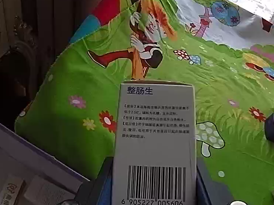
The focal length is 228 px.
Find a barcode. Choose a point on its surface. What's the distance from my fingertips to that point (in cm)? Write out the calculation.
Where the fingertips would meet: at (152, 162), depth ≈ 13.1 cm
Barcode: at (156, 183), depth ≈ 9.8 cm
Forward = object depth - fingertip depth = 9.8 - 13.1 = -3.3 cm
Right of the fingertips ≈ 0.2 cm
Down from the fingertips ≈ 0.2 cm
Straight-line distance = √(forward² + right² + down²) = √((-3.3)² + 0.2² + 0.2²) = 3.3 cm
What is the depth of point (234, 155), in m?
0.336
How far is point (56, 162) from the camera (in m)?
0.258
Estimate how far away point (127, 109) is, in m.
0.114
